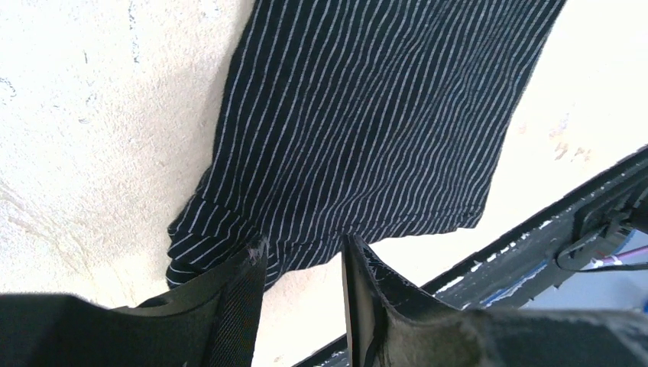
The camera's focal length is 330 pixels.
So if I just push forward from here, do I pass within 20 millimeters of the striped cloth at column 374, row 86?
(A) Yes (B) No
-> B
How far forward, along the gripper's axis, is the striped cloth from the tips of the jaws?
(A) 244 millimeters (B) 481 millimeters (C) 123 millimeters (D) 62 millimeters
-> D
